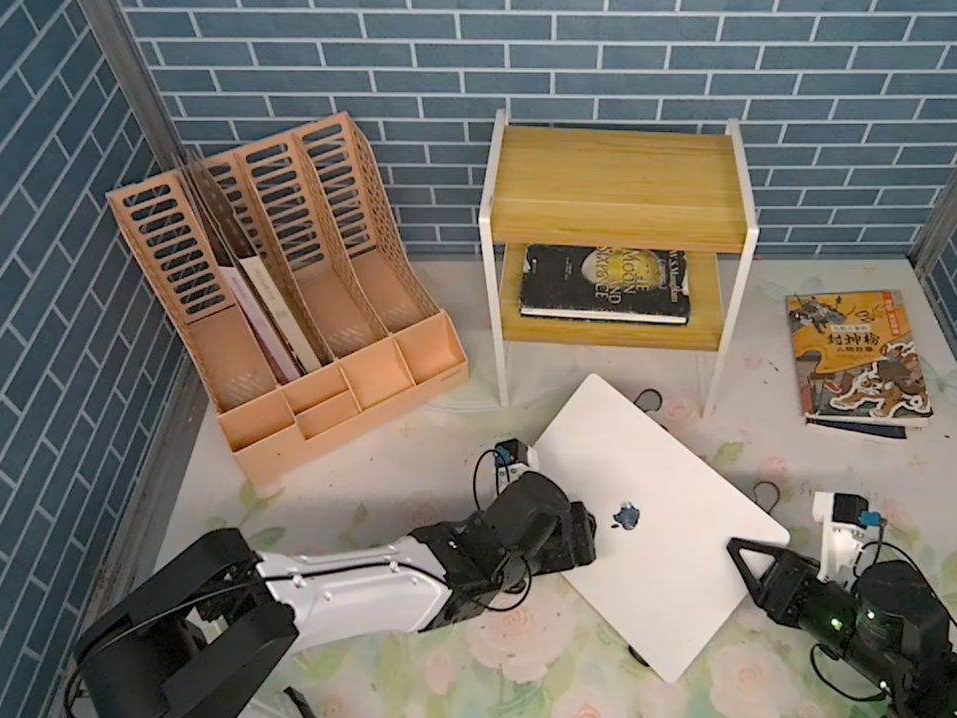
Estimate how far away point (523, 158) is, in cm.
88.4
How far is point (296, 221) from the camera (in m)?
1.10
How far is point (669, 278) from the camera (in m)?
0.96
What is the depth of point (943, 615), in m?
0.61
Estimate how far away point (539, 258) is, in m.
0.98
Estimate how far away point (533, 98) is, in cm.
103.5
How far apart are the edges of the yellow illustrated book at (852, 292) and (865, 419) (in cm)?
22.1
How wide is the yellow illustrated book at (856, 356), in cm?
17.1
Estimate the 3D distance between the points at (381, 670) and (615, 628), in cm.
26.7
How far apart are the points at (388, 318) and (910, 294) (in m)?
0.85
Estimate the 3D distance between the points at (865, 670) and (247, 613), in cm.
53.7
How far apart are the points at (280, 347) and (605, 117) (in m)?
0.55
